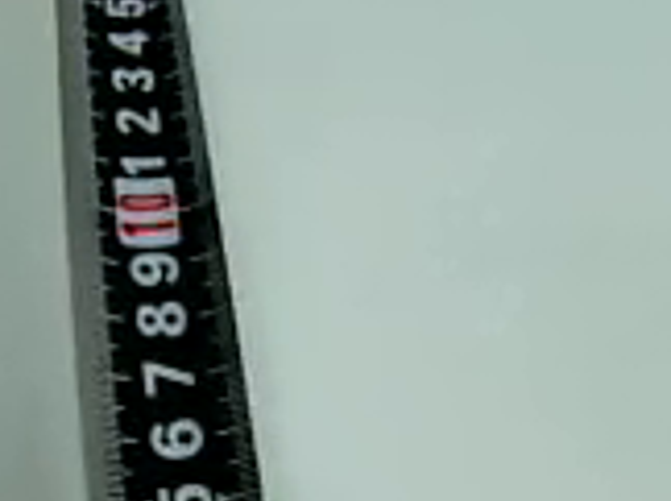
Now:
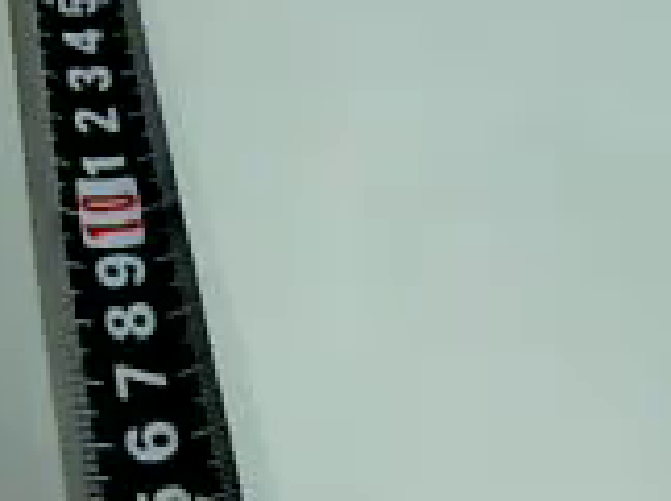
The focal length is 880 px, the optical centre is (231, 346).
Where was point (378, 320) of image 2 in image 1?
[407, 328]
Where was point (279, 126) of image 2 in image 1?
[319, 128]
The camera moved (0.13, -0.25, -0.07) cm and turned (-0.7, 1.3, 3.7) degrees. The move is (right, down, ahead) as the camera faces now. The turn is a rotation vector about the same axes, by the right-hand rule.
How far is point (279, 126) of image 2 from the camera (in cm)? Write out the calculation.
Same point in image 1: (319, 128)
Lens distortion: small
Corrected for the turn = (319, 128) rotated by (0.7, -1.3, -3.7) degrees = (285, 112)
Shift in y = 112 - 126 = -14 px
Pixels from centre = 112 - 346 = -234 px
Depth = (focal length * move down - pixels from centre * move ahead) / shift = (880 * (-0.25) - (-234) * (-0.07)) / (-14) = (-220 - 16.38) / (-14) = -236.38 / (-14) = 16.9 cm
